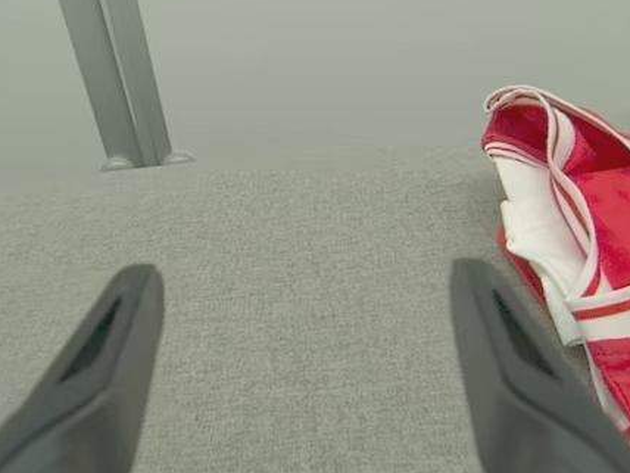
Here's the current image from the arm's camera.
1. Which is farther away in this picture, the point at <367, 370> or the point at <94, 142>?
The point at <94, 142>, it's more distant.
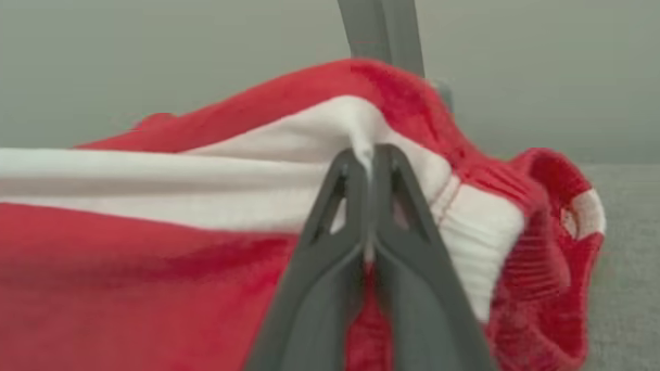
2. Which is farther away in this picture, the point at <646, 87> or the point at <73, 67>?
The point at <73, 67>, it's more distant.
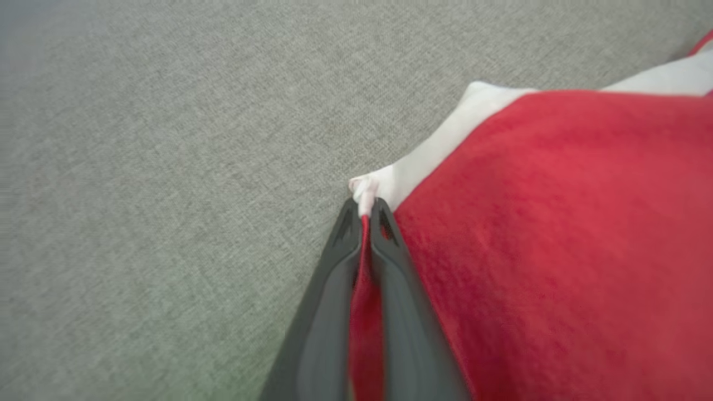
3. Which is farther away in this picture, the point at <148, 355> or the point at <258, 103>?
The point at <258, 103>, it's more distant.
